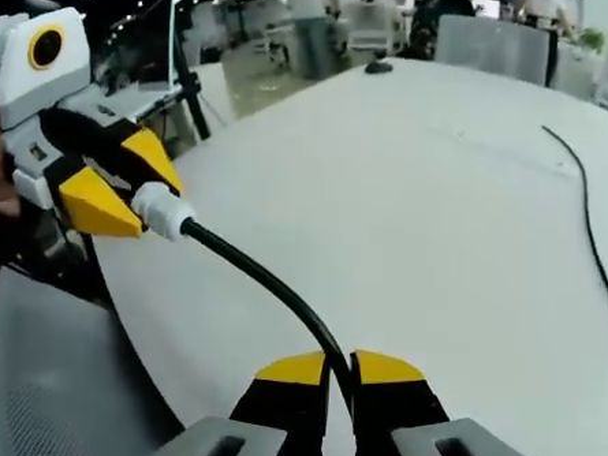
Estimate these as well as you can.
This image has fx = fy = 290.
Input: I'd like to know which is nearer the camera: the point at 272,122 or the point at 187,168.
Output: The point at 187,168.
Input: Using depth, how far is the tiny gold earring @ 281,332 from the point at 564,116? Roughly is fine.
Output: I don't see the tiny gold earring anywhere in the frame.
